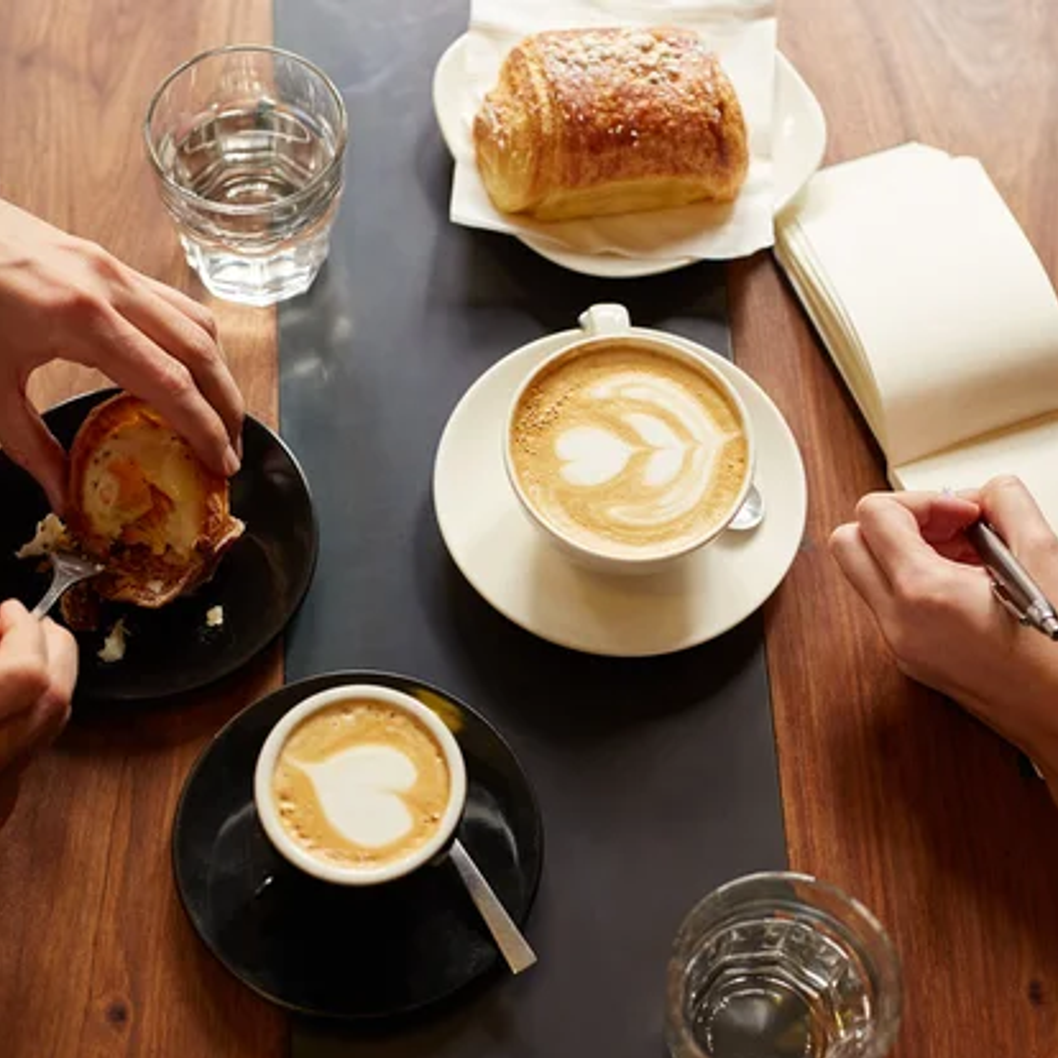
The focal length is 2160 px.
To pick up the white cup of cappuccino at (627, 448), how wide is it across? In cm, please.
9.4 cm

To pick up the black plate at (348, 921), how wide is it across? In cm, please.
13.1 cm

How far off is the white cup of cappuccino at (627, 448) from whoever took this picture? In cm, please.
84.8 cm

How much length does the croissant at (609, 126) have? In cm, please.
11.2 cm

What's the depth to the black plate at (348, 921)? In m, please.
0.782 m

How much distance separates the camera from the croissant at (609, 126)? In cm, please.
89.8 cm

